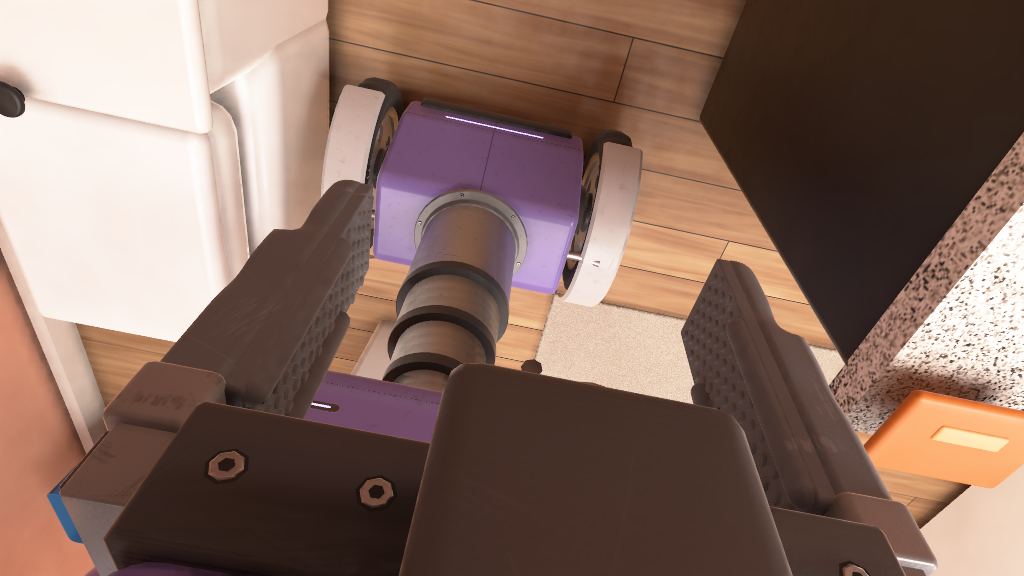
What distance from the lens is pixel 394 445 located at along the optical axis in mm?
72

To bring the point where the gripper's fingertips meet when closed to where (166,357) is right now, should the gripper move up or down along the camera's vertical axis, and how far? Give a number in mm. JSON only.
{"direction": "down", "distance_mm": 18}

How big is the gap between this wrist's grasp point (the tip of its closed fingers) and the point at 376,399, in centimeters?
33.6

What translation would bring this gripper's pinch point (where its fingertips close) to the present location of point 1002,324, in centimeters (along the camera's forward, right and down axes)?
(28.6, 38.6, 3.6)

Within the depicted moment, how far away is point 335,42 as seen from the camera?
1.140 meters

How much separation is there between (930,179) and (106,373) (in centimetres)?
215.6

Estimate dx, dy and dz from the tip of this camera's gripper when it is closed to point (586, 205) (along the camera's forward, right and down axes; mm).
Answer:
(954, 143, -159)

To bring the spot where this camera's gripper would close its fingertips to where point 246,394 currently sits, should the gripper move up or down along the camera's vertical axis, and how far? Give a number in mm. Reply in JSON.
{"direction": "down", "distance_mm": 24}

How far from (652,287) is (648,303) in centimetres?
5.2

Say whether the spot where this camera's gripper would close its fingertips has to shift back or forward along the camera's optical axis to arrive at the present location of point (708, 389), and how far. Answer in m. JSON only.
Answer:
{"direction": "back", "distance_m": 0.018}

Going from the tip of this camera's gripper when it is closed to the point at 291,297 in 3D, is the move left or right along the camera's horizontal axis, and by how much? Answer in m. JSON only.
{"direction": "left", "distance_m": 0.049}

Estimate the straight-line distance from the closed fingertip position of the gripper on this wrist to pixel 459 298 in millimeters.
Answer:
565

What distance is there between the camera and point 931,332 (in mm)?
453

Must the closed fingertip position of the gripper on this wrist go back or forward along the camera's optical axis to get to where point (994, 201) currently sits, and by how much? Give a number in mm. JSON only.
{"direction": "forward", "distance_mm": 248}

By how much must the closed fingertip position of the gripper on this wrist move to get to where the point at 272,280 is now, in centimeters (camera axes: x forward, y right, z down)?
(-5.1, -5.4, 0.6)

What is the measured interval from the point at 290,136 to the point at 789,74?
0.823 meters

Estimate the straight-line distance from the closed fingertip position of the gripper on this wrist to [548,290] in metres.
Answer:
0.856

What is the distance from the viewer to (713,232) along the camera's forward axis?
4.366ft

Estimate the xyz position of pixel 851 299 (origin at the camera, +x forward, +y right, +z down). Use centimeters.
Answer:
(57.1, 35.0, 1.2)

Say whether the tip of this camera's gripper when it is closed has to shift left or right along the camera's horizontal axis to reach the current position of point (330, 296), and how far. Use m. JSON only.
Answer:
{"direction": "left", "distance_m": 0.049}
